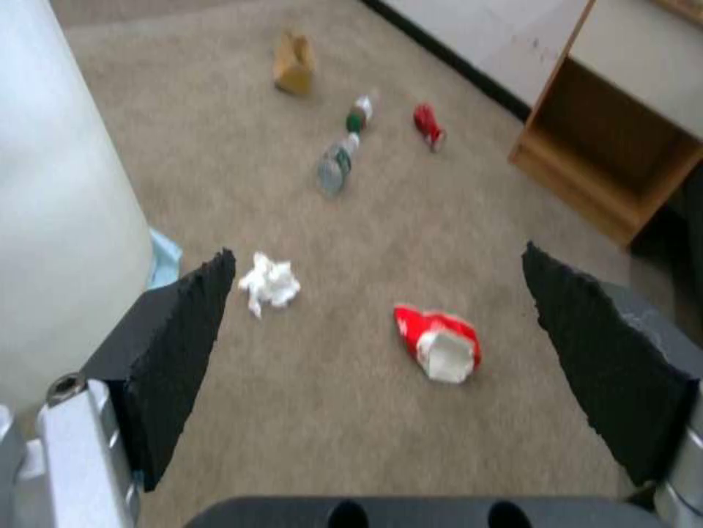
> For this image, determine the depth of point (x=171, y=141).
Estimated at 29.9 inches.
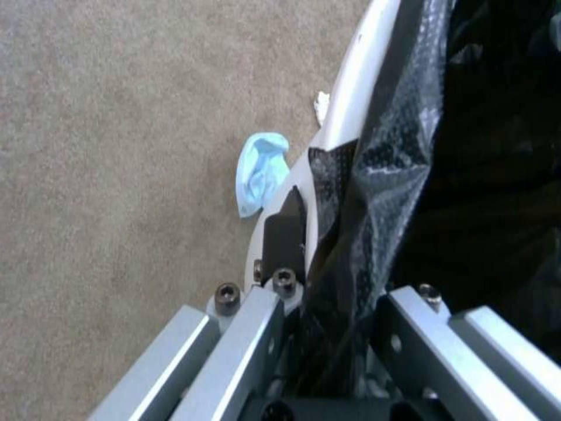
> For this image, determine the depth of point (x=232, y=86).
Estimated at 18.4 inches.
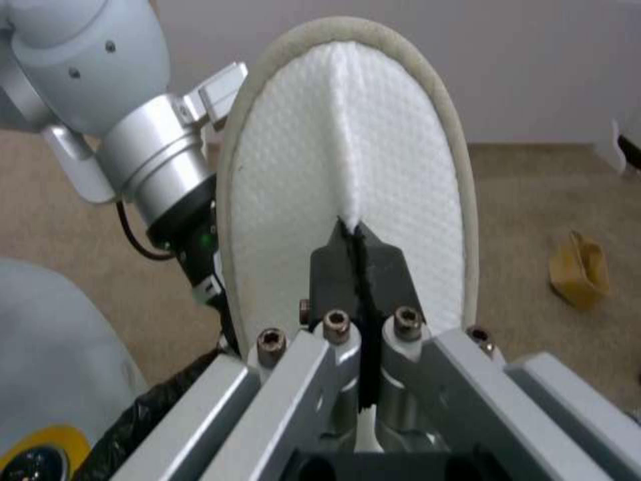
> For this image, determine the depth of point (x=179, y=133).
Estimated at 10.6 inches.
